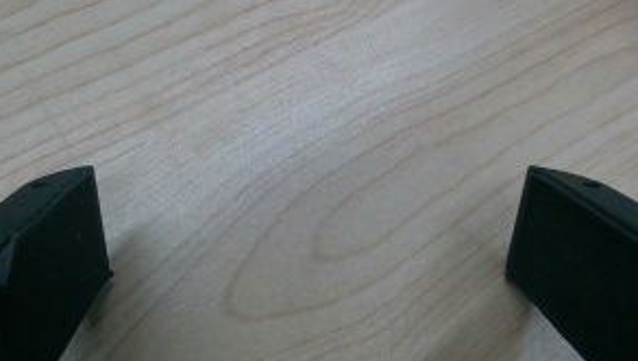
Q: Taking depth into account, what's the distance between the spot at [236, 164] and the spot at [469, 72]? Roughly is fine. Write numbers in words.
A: seven centimetres
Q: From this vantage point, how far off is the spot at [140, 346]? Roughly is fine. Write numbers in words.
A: nine centimetres
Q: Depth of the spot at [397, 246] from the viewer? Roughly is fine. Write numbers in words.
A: eleven centimetres
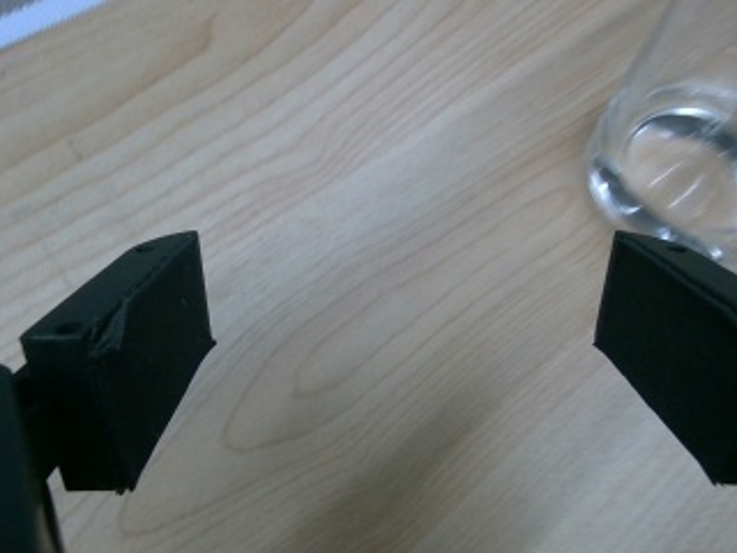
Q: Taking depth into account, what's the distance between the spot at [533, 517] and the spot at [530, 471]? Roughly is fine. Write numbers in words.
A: one centimetre
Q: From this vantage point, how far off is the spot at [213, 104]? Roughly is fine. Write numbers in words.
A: seventeen centimetres
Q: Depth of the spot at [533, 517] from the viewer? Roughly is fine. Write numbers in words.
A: thirteen centimetres
